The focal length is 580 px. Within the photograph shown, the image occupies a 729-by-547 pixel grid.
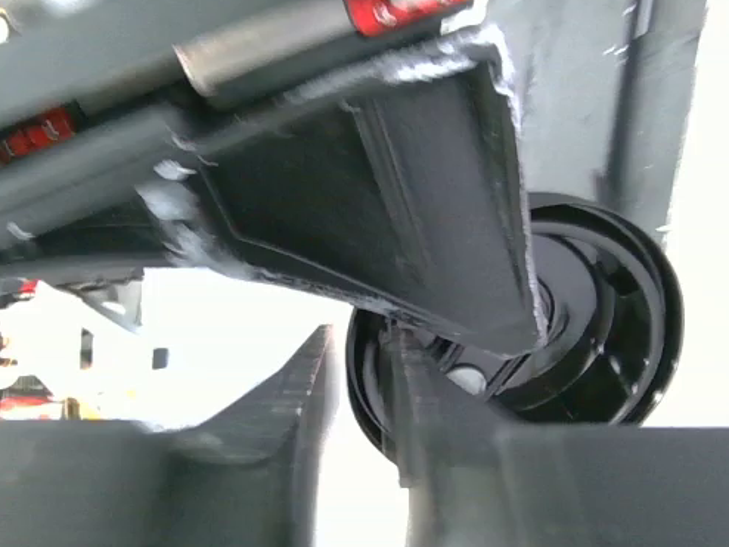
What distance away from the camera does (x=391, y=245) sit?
0.115m

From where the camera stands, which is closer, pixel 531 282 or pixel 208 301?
pixel 531 282

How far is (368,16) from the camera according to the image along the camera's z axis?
8.7cm

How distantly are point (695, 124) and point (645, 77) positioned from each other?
0.046 m

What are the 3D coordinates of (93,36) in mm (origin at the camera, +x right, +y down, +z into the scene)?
(-37, -33, 79)

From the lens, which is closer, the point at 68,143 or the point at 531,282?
the point at 68,143

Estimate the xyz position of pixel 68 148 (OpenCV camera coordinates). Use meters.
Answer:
(-0.045, -0.019, 0.087)

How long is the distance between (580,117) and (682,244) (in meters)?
0.096

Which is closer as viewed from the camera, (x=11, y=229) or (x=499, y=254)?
(x=11, y=229)

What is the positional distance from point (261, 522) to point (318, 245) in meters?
0.062

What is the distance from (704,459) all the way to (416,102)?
75mm

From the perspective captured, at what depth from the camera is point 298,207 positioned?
4.15 inches

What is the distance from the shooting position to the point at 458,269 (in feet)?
0.404

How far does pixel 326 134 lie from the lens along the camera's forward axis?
0.097 meters

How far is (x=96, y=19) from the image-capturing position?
0.078 meters

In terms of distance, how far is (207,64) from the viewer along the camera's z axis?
0.086 metres

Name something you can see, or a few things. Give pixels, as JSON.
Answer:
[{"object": "lid", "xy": [593, 317]}]

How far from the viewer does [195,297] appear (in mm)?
670
